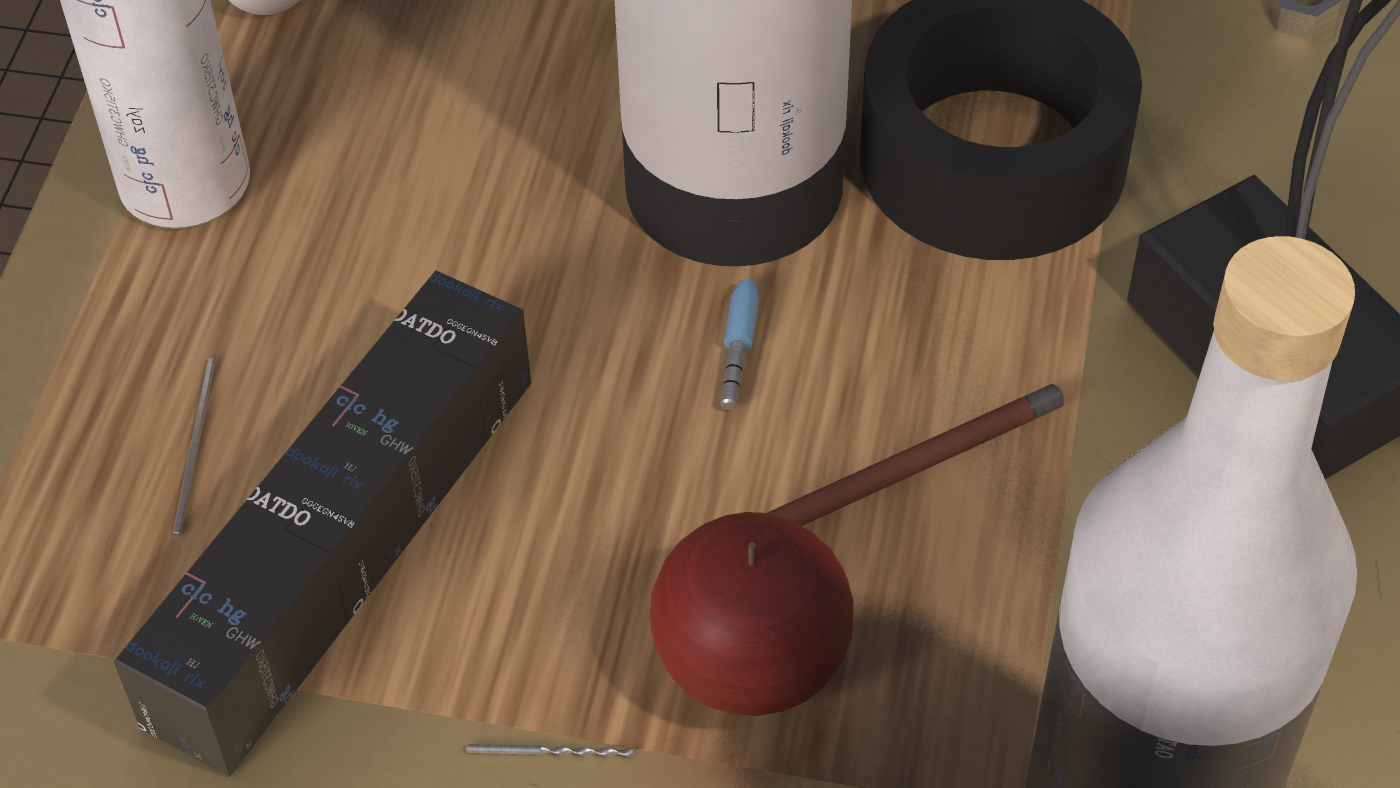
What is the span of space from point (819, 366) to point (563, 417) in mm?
100

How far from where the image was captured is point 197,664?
2.668 ft

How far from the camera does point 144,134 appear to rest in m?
0.939

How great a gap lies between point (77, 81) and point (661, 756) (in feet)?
4.315

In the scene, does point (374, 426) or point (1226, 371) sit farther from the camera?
point (374, 426)

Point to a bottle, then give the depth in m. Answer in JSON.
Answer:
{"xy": [1211, 559], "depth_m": 0.628}

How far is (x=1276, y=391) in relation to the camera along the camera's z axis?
23.03 inches

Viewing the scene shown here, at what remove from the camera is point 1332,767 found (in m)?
0.837

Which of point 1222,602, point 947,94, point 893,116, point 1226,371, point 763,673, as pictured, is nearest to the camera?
point 1226,371

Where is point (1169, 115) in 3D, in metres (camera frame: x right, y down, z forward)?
(0.193, -0.115, 1.018)

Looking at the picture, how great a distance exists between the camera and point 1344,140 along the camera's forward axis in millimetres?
1009

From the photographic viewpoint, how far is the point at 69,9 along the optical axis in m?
0.898

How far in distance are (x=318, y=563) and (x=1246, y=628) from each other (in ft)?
1.100

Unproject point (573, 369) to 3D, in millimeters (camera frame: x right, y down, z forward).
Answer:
(-48, -9, 943)

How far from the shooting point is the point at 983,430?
2.994 feet

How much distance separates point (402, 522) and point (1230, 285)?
390 millimetres

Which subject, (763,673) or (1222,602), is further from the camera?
(763,673)

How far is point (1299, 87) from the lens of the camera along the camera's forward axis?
3.369 feet
